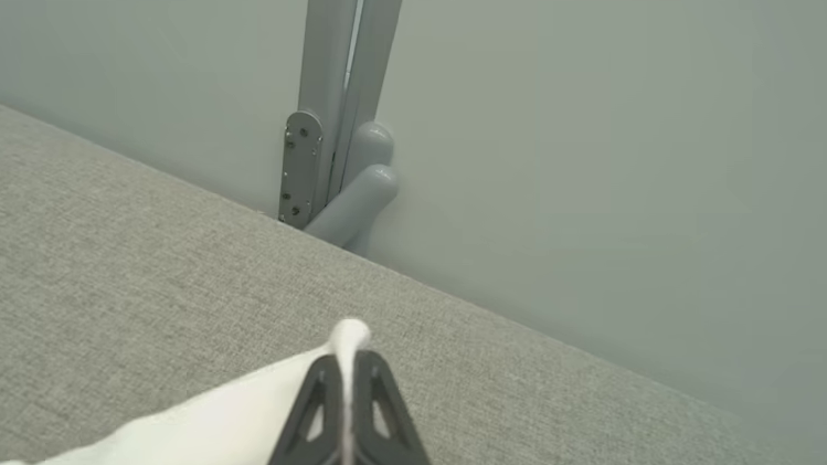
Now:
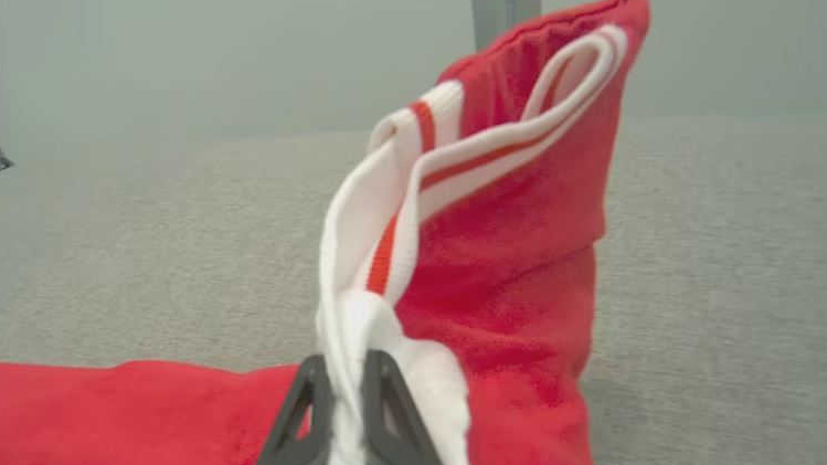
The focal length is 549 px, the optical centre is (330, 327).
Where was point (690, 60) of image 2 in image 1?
[544, 151]
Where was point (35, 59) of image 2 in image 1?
out of view
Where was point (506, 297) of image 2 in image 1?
out of view
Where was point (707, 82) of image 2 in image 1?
[552, 183]
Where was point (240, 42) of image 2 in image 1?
out of view
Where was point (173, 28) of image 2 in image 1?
out of view
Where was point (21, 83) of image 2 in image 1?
out of view
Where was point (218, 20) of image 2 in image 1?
out of view
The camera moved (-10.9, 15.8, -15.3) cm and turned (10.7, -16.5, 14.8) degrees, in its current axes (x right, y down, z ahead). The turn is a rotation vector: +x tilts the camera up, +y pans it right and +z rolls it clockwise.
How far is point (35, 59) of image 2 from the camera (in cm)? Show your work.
Same point in image 1: out of view, so can't triangulate
Depth by eye ≈ 88.9 cm
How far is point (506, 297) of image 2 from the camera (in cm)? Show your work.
Same point in image 1: out of view, so can't triangulate
Depth by eye ≈ 14.9 cm
